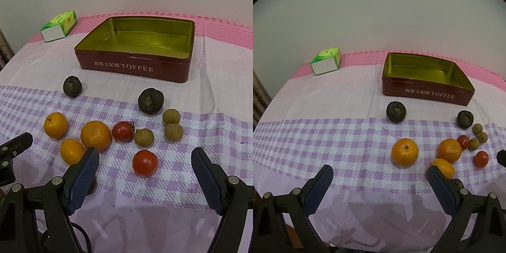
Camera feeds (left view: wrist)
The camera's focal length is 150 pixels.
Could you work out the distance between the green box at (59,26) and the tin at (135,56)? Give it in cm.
36.7 cm

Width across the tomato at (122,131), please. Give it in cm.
3.1 cm

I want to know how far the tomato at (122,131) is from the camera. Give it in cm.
19.8 cm

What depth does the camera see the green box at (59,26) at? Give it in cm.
40.7 cm

